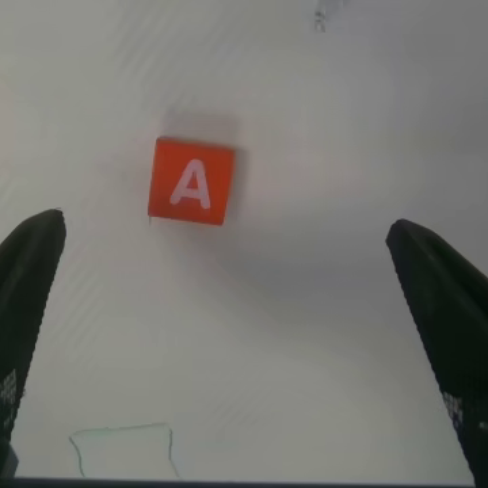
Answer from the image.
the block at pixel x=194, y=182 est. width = 3.0 centimetres.
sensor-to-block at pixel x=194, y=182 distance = 16.7 centimetres.
